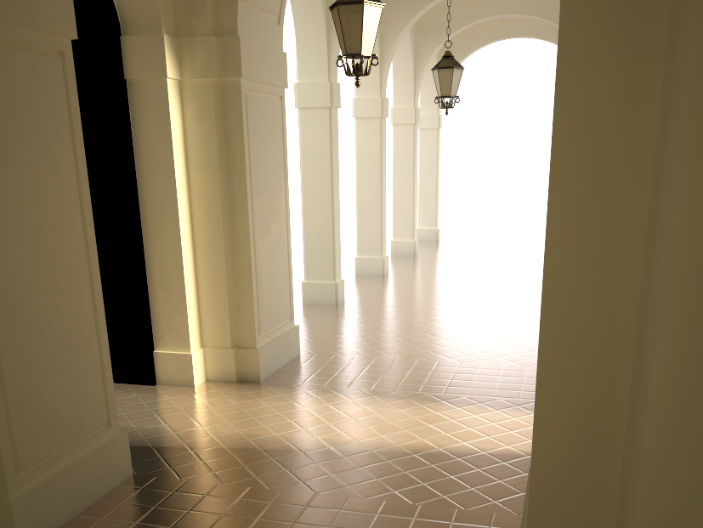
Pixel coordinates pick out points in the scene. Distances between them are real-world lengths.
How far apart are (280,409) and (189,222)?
2574mm

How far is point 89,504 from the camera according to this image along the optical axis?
19.4 ft

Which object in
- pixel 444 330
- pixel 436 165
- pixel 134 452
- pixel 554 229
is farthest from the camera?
pixel 436 165

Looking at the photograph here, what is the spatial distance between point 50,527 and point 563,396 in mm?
3971

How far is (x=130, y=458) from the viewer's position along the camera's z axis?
653cm

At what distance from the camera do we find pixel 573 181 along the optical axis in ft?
12.6

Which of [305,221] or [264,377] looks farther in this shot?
[305,221]

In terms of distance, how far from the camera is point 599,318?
12.7 ft

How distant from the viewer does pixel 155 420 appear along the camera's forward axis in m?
8.01

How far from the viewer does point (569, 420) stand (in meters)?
3.97

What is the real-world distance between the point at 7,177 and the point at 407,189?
16.9 m

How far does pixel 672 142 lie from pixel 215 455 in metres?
5.23

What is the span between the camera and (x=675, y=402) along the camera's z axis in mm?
2859

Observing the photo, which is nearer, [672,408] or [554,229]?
[672,408]

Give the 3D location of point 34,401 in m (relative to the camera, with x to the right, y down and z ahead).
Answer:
(-2.34, 1.01, 5.44)

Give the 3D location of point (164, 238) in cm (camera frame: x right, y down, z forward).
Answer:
(-222, -28, 910)

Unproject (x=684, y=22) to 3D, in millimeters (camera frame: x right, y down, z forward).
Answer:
(1268, -900, 3030)

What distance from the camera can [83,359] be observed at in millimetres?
6022

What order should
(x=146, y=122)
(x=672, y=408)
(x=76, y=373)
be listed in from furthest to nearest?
(x=146, y=122)
(x=76, y=373)
(x=672, y=408)

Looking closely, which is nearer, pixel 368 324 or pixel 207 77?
pixel 207 77

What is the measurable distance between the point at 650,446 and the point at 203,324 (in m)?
7.25

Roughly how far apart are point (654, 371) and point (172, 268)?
7069mm

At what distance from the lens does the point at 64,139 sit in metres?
5.92
